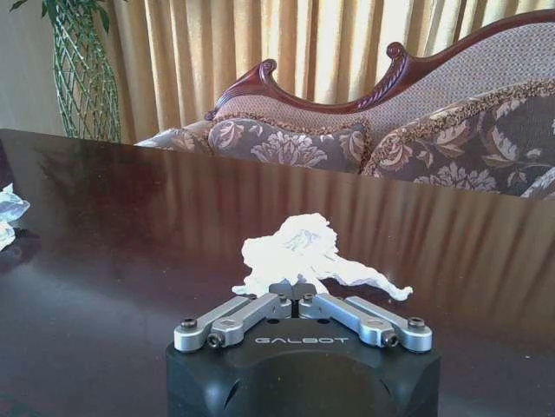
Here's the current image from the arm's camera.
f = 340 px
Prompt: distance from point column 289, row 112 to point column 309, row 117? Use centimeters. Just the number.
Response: 10.0

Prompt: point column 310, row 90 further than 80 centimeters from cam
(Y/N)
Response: Y

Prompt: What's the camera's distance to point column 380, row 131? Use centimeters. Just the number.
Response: 140.3

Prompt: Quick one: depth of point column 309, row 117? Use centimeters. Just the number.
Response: 150.4

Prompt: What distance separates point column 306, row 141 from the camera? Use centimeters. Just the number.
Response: 138.7

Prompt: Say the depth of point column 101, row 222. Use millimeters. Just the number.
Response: 313

